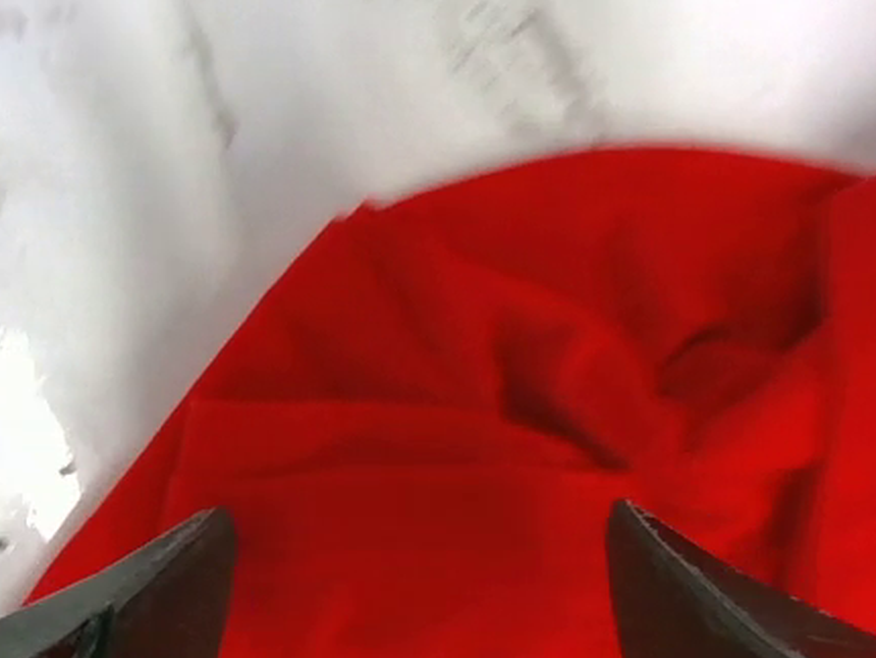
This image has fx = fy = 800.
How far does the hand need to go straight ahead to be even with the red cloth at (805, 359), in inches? Roughly 1.7 in.
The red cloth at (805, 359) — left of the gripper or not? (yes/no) No.
